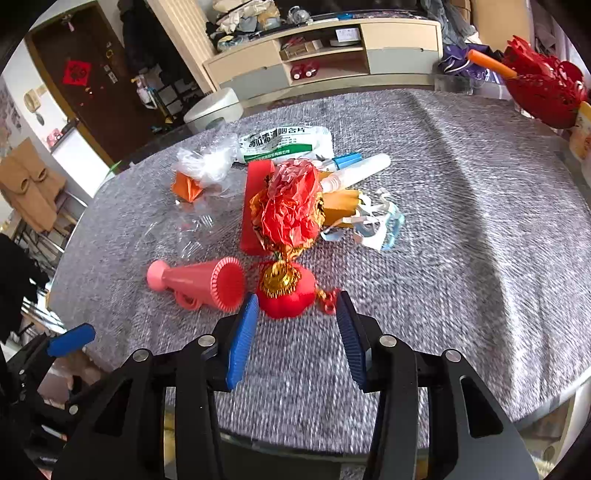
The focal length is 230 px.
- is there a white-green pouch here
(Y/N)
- Y
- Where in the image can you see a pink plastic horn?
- (200, 283)
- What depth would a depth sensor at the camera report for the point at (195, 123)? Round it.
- 0.44 meters
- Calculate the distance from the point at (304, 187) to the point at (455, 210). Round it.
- 0.12 meters
